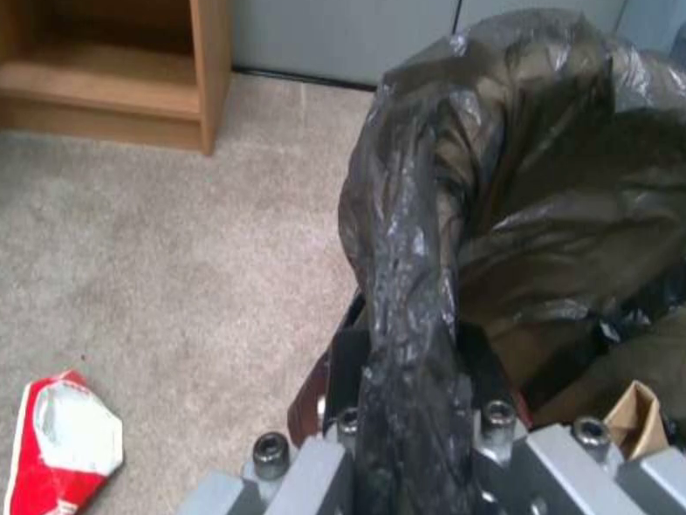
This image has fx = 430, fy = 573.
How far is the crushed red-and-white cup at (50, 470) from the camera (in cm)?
49.7
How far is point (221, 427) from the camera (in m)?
0.58
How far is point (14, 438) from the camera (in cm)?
52.2
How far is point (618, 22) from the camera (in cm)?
111.3
